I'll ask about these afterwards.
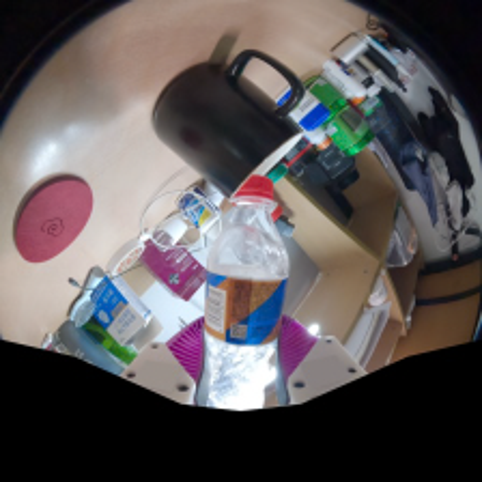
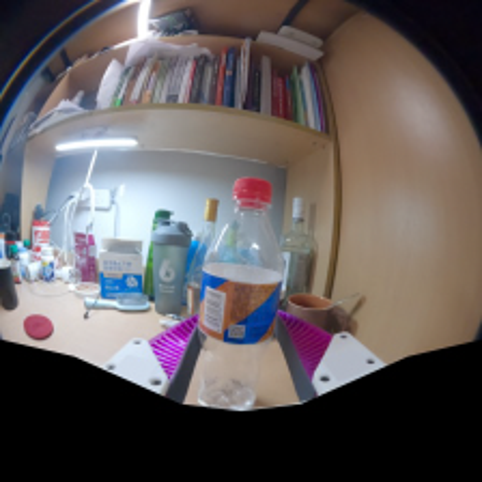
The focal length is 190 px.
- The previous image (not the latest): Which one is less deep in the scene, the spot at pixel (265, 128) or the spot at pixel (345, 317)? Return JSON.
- {"value": "spot at pixel (265, 128)"}
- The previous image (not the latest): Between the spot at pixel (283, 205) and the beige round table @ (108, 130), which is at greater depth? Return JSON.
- {"value": "spot at pixel (283, 205)"}
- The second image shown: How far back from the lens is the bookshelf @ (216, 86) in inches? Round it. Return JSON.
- {"value_in": 14}
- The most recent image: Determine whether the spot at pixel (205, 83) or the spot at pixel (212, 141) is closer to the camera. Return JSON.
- {"value": "spot at pixel (205, 83)"}
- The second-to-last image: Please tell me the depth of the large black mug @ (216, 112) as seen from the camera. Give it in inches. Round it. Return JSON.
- {"value_in": 4}
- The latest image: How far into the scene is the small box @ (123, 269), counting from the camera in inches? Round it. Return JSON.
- {"value_in": 17}
